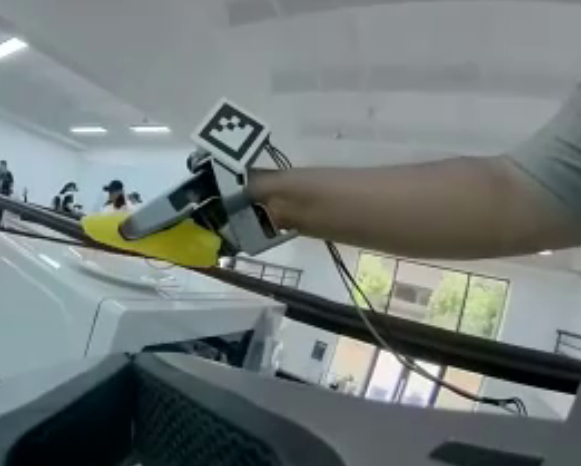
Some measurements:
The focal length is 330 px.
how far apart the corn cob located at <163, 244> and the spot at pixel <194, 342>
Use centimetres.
The segment joining the corn cob located at <163, 244> and the spot at pixel <194, 342> has a length of 13.7 cm.
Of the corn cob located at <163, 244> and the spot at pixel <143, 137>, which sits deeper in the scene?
Comparing the corn cob located at <163, 244> with the spot at pixel <143, 137>, the object at greater depth is the spot at pixel <143, 137>.
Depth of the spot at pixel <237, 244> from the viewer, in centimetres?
The camera is separated from the spot at pixel <237, 244> by 35.6 cm.
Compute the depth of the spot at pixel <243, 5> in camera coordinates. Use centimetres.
Relative to the camera, the spot at pixel <243, 5> sits at a depth of 338.3 cm.
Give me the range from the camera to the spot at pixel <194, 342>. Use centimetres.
From where the picture was taken, the spot at pixel <194, 342> is about 39.3 cm away.
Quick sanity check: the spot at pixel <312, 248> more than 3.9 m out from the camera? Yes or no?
Yes
